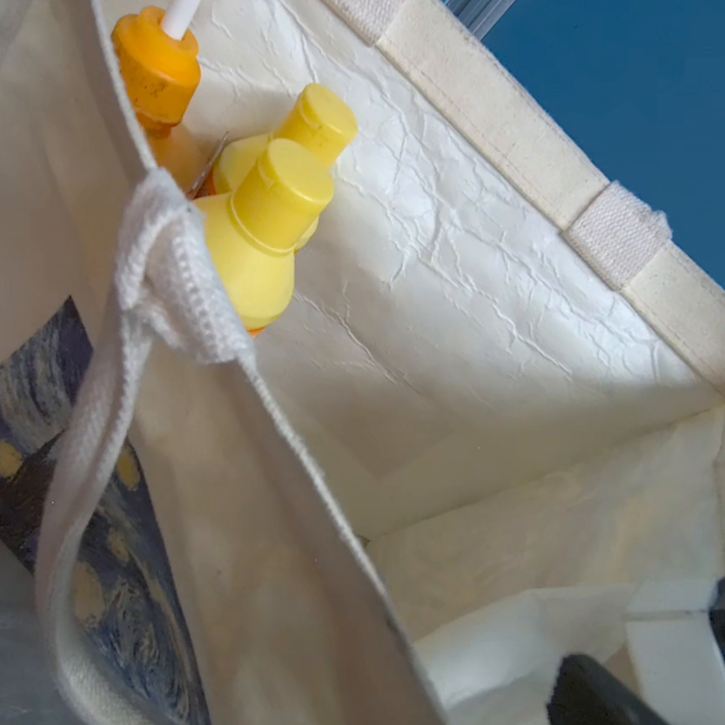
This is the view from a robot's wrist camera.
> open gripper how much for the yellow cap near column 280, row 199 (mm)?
28
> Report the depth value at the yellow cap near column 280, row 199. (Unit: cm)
20.2
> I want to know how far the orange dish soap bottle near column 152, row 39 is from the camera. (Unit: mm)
215
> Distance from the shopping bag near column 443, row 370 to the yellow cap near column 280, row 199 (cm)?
16.9
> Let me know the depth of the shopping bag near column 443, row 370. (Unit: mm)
330
